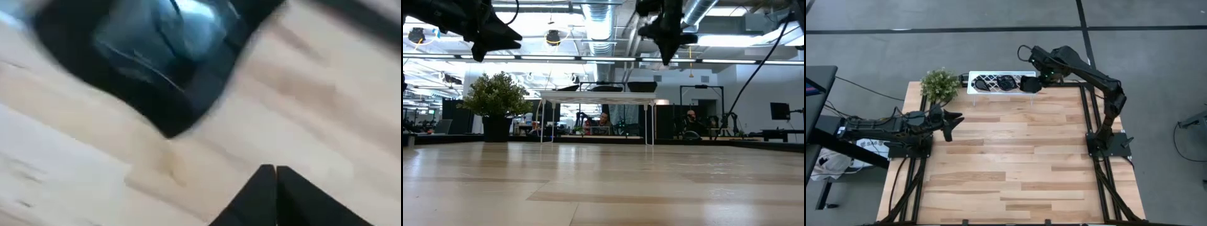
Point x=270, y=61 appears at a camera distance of 34.0 centimetres.
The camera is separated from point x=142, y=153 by 35.5 centimetres.
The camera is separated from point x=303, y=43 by 33.7 centimetres.
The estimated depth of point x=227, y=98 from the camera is 34.6 centimetres.
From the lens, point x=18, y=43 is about 35.4 centimetres away.
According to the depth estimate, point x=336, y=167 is 34.7 centimetres from the camera.
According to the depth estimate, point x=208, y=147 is 35.1 centimetres from the camera.
